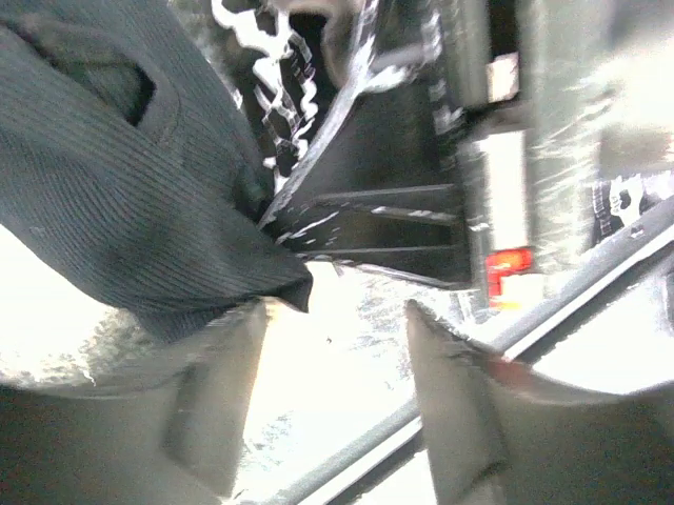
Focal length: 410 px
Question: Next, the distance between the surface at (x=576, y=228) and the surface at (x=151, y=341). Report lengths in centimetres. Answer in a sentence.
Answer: From the surface at (x=576, y=228) to the surface at (x=151, y=341) it is 14.2 cm.

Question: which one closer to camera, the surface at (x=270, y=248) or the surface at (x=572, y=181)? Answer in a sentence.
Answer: Between the surface at (x=270, y=248) and the surface at (x=572, y=181), the one more in the foreground is the surface at (x=572, y=181).

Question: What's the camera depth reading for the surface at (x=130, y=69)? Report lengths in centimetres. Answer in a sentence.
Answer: The distance between the lens and the surface at (x=130, y=69) is 12.5 cm.

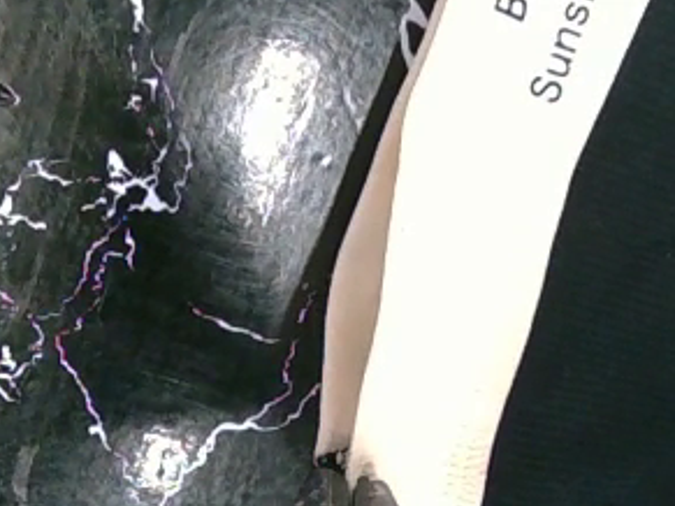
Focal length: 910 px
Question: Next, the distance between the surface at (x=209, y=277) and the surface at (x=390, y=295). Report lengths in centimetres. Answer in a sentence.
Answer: From the surface at (x=209, y=277) to the surface at (x=390, y=295) it is 3.1 cm.

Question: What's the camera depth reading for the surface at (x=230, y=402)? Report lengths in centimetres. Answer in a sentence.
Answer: The distance between the lens and the surface at (x=230, y=402) is 16.1 cm.

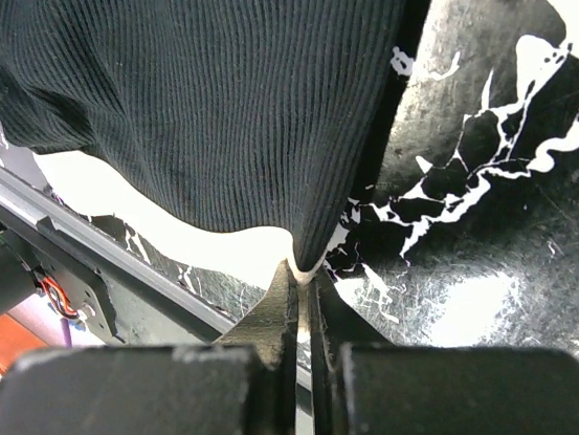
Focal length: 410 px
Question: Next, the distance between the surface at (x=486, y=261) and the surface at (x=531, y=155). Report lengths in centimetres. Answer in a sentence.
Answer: From the surface at (x=486, y=261) to the surface at (x=531, y=155) it is 3.3 cm.

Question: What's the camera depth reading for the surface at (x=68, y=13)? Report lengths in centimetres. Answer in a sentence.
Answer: The distance between the lens and the surface at (x=68, y=13) is 13.8 cm.

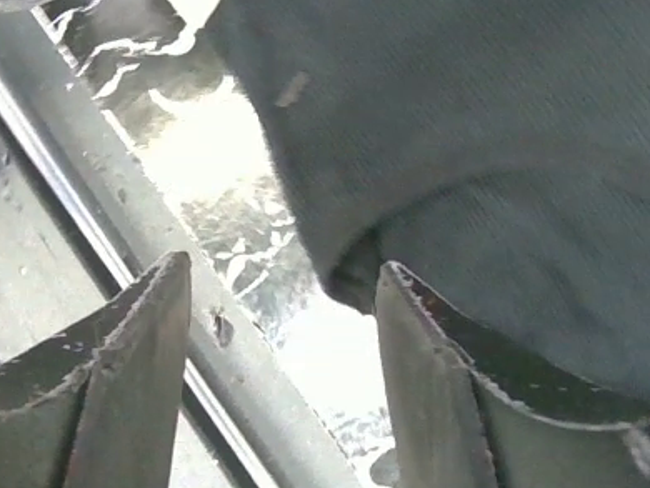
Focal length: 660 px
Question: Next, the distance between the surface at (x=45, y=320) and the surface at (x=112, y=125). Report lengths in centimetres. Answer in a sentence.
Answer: From the surface at (x=45, y=320) to the surface at (x=112, y=125) it is 8.3 cm.

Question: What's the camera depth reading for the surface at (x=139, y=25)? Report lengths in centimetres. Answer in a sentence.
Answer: The distance between the lens and the surface at (x=139, y=25) is 22.0 cm.

